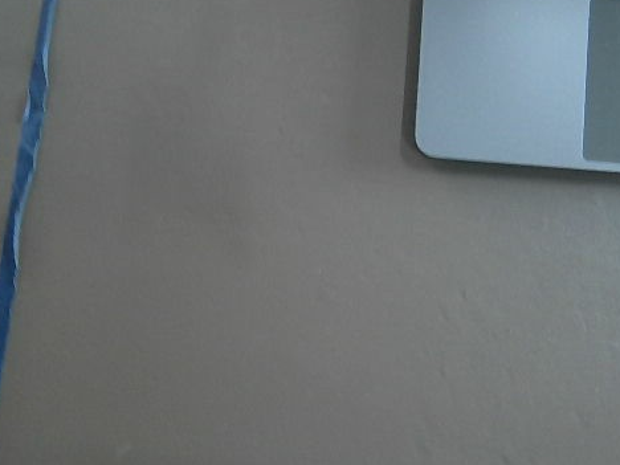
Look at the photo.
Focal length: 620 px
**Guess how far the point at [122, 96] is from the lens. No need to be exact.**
around 30 centimetres

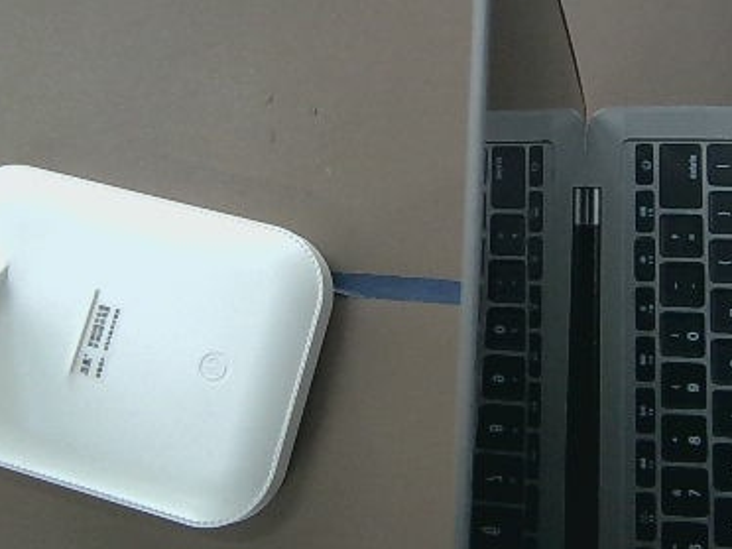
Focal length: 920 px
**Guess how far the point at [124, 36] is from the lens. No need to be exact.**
around 43 centimetres

